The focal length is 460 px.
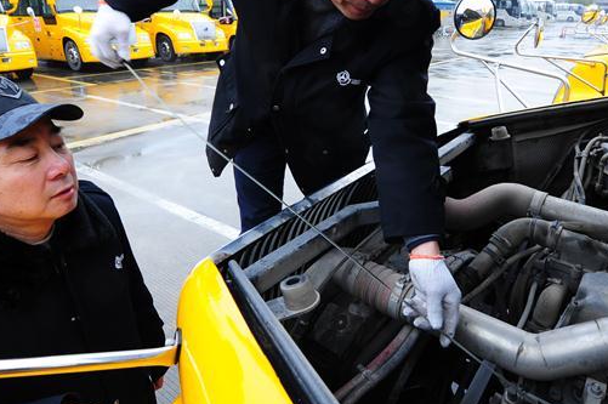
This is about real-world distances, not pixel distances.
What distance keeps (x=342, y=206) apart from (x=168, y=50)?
40.9 ft

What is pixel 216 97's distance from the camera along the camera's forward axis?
7.33 ft

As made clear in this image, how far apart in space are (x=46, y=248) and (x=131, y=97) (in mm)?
8277

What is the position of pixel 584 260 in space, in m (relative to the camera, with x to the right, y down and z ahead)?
(0.96, 0.20, 1.52)

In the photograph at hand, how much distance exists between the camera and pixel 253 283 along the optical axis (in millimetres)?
1275

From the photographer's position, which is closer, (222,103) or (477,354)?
(477,354)

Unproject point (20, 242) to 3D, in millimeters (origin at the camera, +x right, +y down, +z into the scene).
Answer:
(-760, 102, 1309)

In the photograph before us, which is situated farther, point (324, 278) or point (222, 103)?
point (222, 103)

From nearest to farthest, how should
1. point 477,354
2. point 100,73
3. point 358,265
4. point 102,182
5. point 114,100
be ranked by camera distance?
point 477,354, point 358,265, point 102,182, point 114,100, point 100,73

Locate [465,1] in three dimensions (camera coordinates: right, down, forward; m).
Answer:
(1.07, -1.32, 2.86)

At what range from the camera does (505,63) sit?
2.90 meters

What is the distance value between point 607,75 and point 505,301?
226 centimetres

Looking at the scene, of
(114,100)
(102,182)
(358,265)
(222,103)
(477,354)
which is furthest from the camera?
(114,100)

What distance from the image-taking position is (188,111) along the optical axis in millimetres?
7687

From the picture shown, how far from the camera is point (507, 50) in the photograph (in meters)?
15.5

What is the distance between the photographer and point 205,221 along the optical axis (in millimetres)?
4028

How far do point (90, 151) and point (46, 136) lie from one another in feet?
16.3

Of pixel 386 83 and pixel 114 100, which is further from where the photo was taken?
pixel 114 100

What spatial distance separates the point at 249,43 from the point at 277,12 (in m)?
0.18

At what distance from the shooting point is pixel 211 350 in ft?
3.45

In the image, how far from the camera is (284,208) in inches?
65.4

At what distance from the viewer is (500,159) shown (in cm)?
222

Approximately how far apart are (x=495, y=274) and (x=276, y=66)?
1.16 metres
